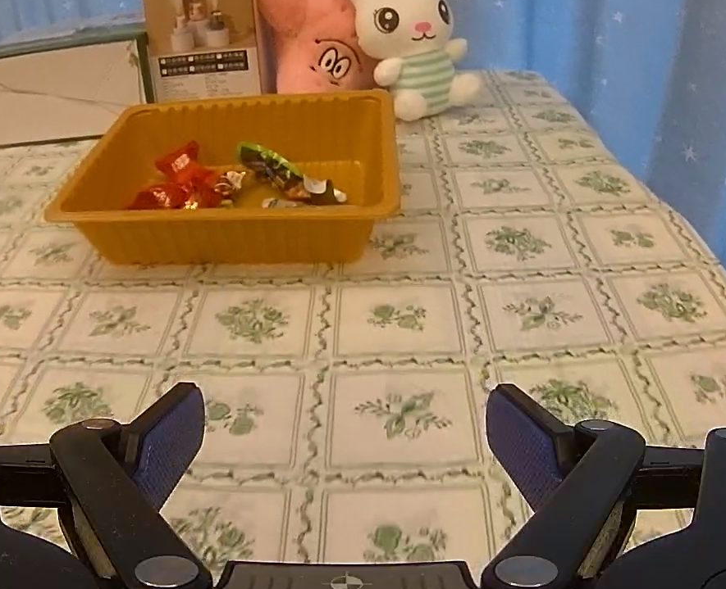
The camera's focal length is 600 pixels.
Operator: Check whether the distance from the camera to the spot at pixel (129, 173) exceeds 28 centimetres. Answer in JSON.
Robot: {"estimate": true}
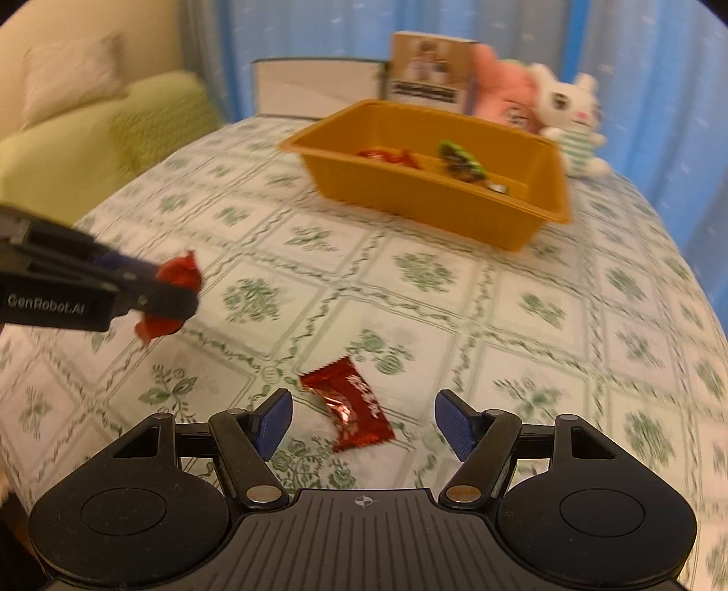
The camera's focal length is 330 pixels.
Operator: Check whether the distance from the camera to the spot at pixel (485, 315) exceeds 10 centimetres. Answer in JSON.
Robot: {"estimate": true}
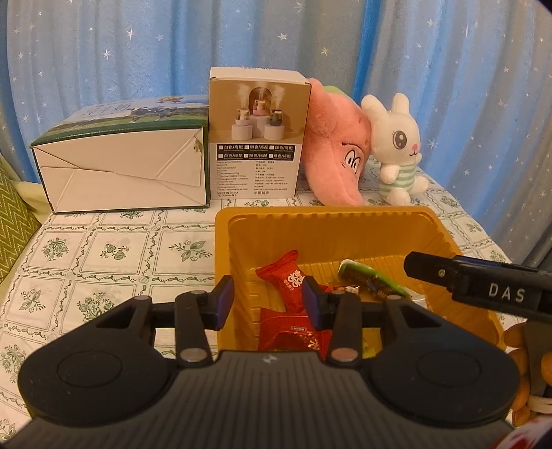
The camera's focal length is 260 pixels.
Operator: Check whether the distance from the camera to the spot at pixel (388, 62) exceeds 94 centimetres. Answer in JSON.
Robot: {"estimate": false}
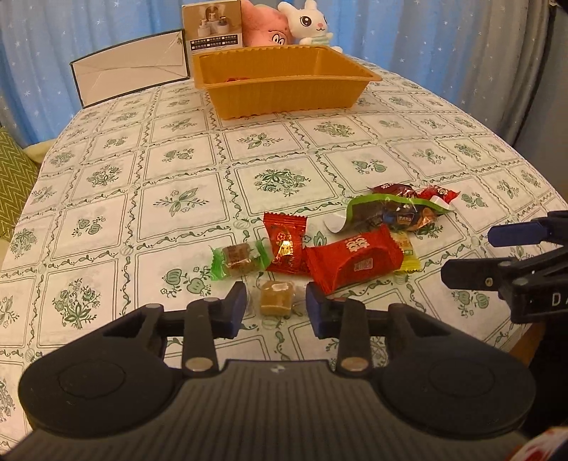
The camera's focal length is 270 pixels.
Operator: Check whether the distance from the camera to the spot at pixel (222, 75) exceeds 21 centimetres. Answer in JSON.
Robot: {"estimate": true}
